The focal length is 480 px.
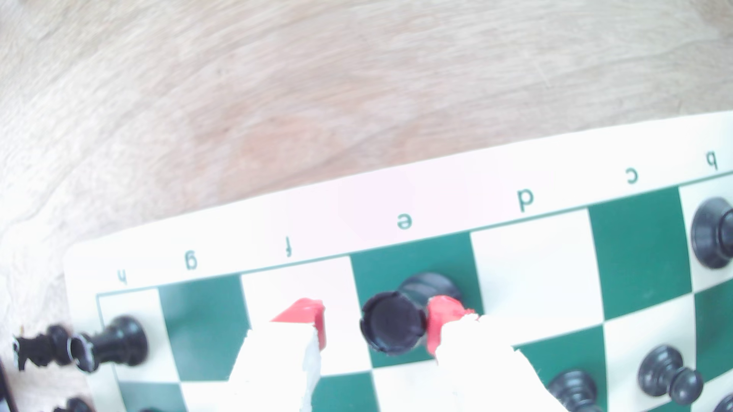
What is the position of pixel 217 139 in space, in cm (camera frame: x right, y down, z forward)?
(-5.7, -2.6, 15.1)

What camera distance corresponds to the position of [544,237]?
135 mm

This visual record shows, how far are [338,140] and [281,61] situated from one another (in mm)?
36

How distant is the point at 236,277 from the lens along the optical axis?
14.8cm

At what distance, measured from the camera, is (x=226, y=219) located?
0.149m

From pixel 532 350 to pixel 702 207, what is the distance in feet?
0.254

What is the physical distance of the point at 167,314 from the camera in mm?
152

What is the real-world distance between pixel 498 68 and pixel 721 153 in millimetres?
91

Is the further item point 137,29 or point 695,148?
point 137,29

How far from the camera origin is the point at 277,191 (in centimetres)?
14.8

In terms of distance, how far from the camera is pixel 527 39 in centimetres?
13.8

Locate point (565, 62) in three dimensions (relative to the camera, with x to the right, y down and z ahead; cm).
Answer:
(5.9, -5.0, 13.6)

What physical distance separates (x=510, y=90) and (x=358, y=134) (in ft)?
0.163

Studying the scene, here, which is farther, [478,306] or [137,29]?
[137,29]

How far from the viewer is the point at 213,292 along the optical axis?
0.489 feet

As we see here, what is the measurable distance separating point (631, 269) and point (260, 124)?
0.426 feet

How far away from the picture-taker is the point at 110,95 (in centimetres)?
16.0

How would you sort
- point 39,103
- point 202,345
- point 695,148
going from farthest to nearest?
point 39,103, point 202,345, point 695,148

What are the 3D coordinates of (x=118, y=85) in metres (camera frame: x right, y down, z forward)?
(-0.111, -0.055, 0.160)

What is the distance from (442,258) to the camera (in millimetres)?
139

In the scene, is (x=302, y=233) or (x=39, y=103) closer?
(x=302, y=233)

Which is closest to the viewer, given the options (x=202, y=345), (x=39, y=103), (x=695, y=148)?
(x=695, y=148)

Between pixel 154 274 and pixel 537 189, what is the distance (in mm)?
135
